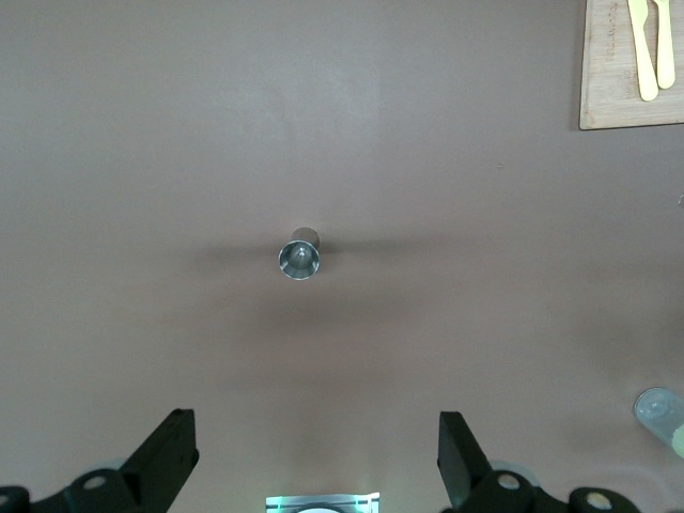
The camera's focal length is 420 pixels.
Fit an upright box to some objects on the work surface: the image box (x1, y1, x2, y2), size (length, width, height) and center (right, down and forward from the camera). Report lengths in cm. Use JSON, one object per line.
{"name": "small metal cup", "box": [279, 228, 320, 280], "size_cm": [4.8, 4.5, 10.7], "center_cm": [-5.3, -0.8, 54.9]}

